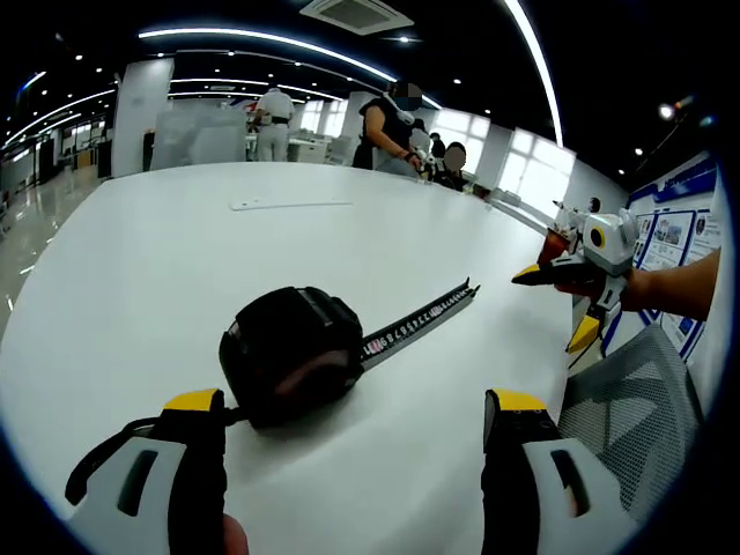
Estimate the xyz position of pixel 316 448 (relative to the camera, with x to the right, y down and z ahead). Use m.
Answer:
(-0.032, 0.109, 0.131)

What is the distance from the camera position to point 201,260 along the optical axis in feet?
0.86

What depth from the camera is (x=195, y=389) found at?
136mm

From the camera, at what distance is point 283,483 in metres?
0.10

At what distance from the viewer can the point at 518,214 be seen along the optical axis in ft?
8.65

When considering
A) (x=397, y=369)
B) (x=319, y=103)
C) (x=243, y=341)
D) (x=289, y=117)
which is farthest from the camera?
(x=319, y=103)

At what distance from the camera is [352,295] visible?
285 millimetres

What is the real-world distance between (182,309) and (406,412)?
8.92 inches

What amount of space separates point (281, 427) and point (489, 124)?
6.58m

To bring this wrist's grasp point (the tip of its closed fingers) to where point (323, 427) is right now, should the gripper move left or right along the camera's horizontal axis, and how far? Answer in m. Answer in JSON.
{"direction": "left", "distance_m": 0.032}

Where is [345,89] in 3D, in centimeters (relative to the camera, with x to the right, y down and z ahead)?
(-54.8, -523.1, 518.4)

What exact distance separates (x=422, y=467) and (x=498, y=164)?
6205 millimetres

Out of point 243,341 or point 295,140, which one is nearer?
point 243,341

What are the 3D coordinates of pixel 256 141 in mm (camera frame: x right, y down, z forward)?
(-1212, -1550, 2211)

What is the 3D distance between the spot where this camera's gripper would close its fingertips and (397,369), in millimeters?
97

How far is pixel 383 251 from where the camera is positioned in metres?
0.41

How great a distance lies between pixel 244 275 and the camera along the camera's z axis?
26.3 cm

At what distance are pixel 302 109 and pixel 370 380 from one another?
770.7 centimetres

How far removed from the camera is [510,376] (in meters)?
0.22

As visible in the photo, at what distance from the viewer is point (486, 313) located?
0.32 metres

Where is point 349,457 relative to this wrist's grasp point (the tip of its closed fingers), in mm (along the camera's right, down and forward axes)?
(-14, 58, 15)

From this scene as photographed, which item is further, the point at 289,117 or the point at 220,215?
the point at 289,117

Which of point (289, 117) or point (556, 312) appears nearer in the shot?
point (556, 312)

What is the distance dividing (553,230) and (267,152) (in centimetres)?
262.6

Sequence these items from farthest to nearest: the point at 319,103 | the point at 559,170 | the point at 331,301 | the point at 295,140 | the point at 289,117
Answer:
the point at 319,103
the point at 559,170
the point at 295,140
the point at 289,117
the point at 331,301

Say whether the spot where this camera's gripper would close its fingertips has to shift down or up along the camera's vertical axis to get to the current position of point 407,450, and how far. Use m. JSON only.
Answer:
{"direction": "down", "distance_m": 0.062}

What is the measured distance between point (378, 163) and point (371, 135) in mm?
187
